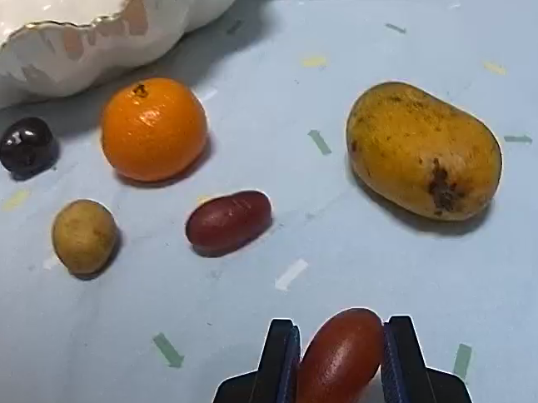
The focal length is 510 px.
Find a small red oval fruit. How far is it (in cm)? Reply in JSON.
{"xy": [336, 366], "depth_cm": 11.0}
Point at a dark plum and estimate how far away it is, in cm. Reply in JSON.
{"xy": [25, 144], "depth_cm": 20.7}
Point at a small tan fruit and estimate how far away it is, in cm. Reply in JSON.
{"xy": [86, 236], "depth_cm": 16.9}
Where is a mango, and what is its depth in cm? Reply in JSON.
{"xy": [421, 148], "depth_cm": 17.4}
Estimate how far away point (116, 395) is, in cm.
14.6
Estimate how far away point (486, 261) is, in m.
0.180
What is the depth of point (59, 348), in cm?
15.7
